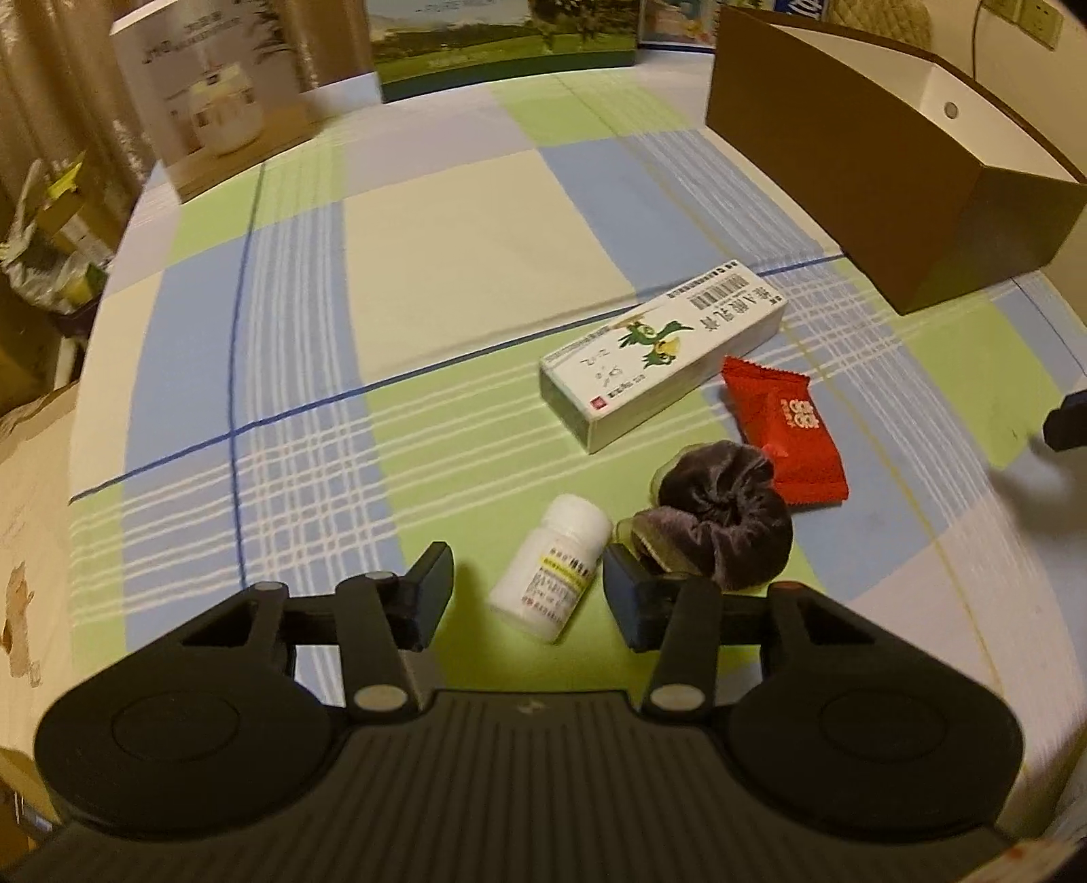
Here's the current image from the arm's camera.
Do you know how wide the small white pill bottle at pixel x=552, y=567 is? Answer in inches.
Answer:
about 1.1 in
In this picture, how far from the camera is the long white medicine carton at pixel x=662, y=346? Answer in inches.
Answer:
about 8.2 in
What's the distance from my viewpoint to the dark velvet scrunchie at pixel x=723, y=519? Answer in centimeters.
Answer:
about 16.2 cm
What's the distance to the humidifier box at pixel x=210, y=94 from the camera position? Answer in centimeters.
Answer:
about 27.4 cm
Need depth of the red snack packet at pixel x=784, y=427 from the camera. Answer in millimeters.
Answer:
about 185 mm
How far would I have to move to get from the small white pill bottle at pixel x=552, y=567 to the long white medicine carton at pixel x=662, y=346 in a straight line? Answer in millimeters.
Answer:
about 105 mm
